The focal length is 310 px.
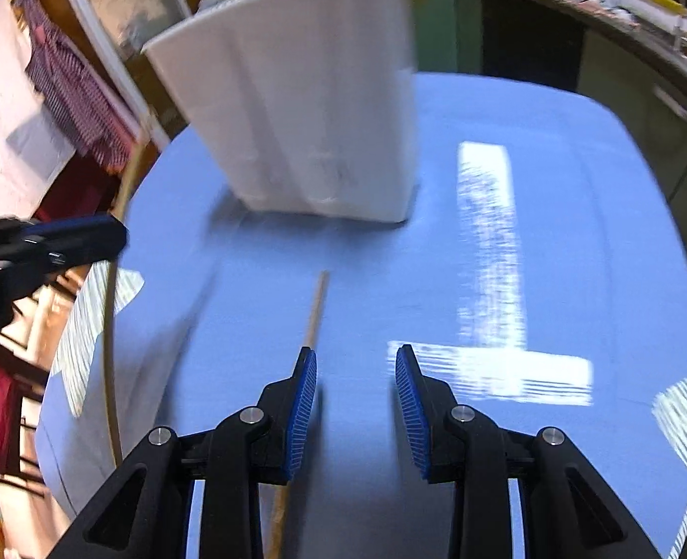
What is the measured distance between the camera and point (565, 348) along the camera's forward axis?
0.447 ft

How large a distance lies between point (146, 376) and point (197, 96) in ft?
0.633

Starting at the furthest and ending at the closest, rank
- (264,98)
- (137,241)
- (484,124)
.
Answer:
(137,241), (484,124), (264,98)

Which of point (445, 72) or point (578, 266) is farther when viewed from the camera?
point (445, 72)

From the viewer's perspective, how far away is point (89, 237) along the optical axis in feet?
0.313

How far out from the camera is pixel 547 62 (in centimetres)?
59.0

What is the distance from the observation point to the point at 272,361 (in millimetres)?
174

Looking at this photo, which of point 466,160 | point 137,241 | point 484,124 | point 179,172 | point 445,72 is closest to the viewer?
point 466,160

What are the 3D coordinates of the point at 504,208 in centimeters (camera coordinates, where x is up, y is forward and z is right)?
(5.0, 19.1, 11.2)

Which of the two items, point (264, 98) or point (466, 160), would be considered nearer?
point (264, 98)

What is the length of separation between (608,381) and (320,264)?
0.196m

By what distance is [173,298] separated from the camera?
216 mm

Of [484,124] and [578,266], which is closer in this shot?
[578,266]

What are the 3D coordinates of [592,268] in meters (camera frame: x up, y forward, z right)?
(0.008, 0.153, 0.163)

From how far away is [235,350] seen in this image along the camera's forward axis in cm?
18.2

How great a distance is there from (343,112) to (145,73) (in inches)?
47.54

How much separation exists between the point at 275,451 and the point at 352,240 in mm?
154

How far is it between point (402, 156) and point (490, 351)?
11.4cm

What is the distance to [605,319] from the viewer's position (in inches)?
5.34

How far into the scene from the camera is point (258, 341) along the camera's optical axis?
182mm

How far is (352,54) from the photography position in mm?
101

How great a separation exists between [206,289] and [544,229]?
0.803 feet

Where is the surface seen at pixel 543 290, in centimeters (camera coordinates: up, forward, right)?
(-0.6, 15.6, 12.0)
